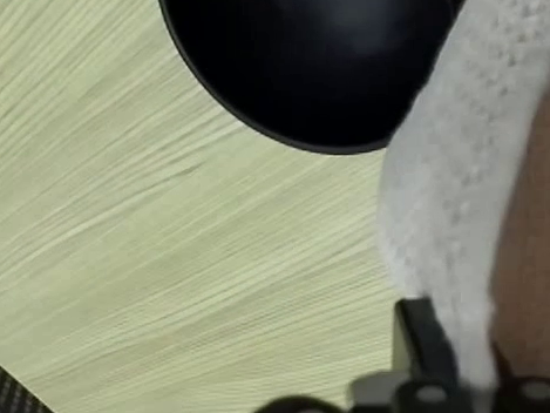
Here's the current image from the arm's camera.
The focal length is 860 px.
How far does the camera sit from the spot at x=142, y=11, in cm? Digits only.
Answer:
43.8
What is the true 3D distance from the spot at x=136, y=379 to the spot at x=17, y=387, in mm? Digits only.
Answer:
427
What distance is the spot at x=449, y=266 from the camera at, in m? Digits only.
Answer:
0.149
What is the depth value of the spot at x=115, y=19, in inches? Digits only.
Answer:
17.7
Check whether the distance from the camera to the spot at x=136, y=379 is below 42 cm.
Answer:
No
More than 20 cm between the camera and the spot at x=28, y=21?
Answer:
Yes
